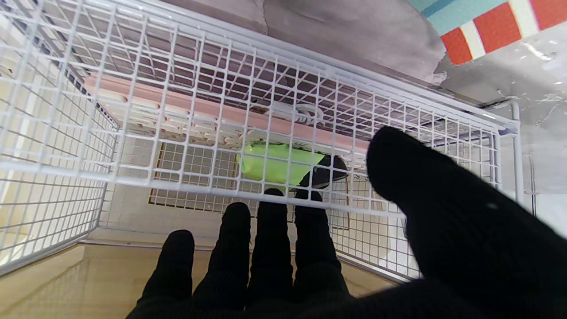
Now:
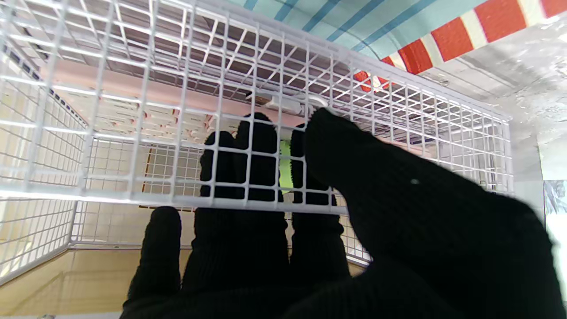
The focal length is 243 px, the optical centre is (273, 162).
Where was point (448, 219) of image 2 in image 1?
on the gripper
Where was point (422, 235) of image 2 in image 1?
on the gripper
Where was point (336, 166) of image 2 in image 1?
on the gripper
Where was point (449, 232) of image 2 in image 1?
on the gripper
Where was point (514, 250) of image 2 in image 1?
on the gripper
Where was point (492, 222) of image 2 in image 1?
on the gripper
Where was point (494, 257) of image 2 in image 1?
on the gripper
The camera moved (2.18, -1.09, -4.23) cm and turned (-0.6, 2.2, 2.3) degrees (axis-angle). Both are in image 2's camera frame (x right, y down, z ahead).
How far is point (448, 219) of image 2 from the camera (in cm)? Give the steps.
Same point in image 1: it moves with the camera, so can't triangulate
Depth ~ 4.8 cm
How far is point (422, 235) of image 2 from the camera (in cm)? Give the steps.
Same point in image 1: it moves with the camera, so can't triangulate
Depth ~ 5.0 cm
